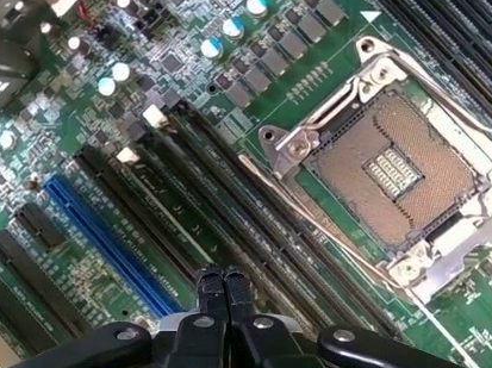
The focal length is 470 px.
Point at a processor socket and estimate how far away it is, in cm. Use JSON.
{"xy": [400, 169], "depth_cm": 20.0}
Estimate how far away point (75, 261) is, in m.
0.226
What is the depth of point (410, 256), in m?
0.200
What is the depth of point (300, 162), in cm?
20.6
